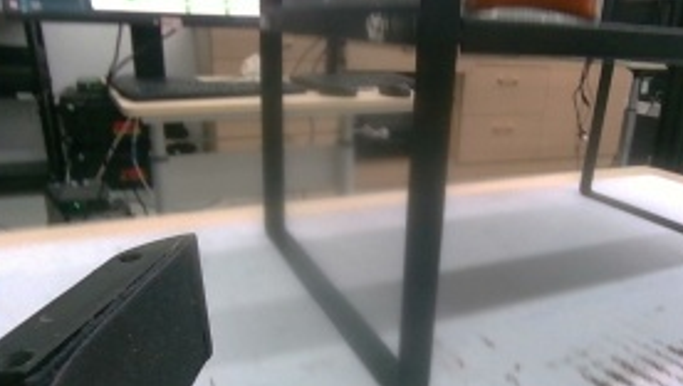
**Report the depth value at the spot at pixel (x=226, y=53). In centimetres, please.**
Approximately 242 cm.

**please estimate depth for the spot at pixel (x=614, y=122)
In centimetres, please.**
Approximately 218 cm.

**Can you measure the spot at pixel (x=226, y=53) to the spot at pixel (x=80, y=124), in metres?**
Approximately 0.75 m.

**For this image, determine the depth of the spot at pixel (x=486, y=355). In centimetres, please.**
Approximately 24 cm.

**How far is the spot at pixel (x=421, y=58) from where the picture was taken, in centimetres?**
Approximately 17 cm.

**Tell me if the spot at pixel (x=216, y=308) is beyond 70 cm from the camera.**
No.

